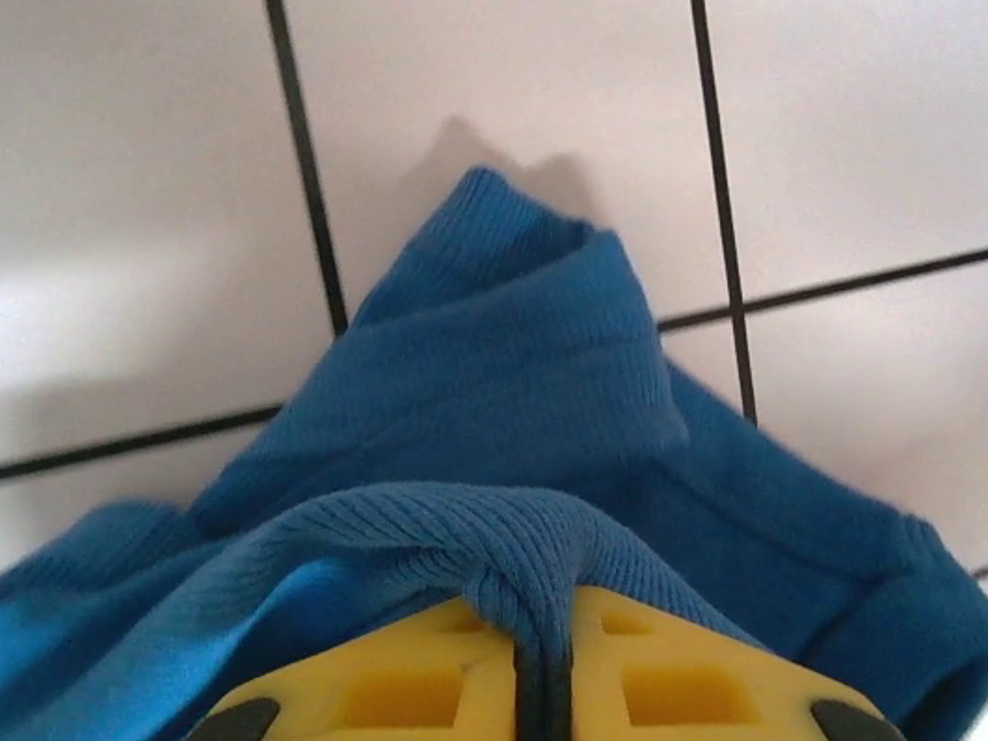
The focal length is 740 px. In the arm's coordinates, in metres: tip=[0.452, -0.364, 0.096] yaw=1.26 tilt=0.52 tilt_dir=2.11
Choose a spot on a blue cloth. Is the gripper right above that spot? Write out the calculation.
Blue cloth: at (499, 386)
Going straight down, the gripper lands at: (429, 495)
Offset right in the image ≈ 0.015 m
Offset up in the image ≈ 0.023 m
Image right, in the arm's axes = (cos(yaw), sin(yaw)) = (cos(1.26), sin(1.26)) = (0.306, 0.952)
Image up, in the arm's axes = (-sin(yaw), cos(yaw)) = (-0.952, 0.306)
Move = offset right × image right + offset up × image up = 0.015 × (0.306, 0.952) + 0.023 × (-0.952, 0.306) = (-0.017, 0.021) m
Target = tip + move = (0.452, -0.364) + (-0.017, 0.021) = (0.435, -0.343) m
Distance to move = √((-0.017)² + 0.021²) = 0.027 m
Lined up (within 0.02 m)? 0.027 ≥ 0.02, so no
